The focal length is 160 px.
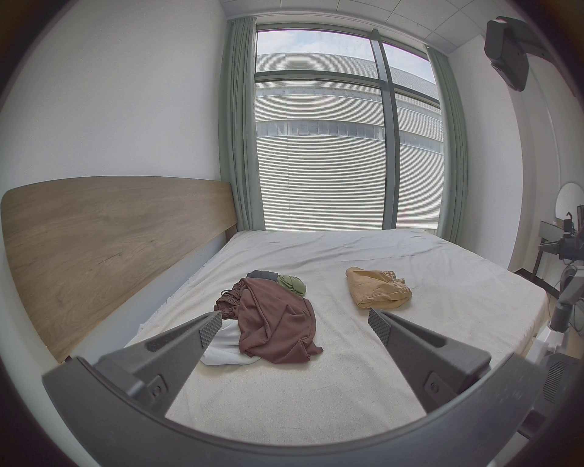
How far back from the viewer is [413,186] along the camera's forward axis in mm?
1427

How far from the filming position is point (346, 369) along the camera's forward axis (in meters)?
0.29

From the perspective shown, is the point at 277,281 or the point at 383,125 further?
the point at 383,125

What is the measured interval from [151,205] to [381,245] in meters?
1.35

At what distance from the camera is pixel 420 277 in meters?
0.61

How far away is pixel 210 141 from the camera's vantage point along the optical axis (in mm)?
1073

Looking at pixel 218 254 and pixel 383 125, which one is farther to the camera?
pixel 383 125

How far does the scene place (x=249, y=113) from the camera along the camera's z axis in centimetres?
114.4

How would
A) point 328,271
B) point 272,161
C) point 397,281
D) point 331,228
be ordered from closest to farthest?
1. point 397,281
2. point 328,271
3. point 272,161
4. point 331,228

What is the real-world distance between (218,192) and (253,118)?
74.7cm

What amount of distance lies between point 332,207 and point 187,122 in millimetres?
1408

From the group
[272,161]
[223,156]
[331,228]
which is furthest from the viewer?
[331,228]

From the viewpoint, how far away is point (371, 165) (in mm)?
1473

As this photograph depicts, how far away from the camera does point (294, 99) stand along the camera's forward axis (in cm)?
127.7

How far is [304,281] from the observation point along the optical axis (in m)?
0.67

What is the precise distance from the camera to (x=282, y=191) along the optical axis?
1.51 m

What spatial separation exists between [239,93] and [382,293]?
1.75m

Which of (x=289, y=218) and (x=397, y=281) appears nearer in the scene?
(x=397, y=281)

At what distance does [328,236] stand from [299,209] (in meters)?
0.43

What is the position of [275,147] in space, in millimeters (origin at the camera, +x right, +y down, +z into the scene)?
(-158, -835, 1404)

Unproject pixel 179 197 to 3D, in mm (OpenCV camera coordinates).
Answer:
(-556, -180, 669)

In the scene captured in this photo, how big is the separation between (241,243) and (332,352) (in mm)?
929

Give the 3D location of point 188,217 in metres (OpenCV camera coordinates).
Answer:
(-0.545, -0.087, 0.738)
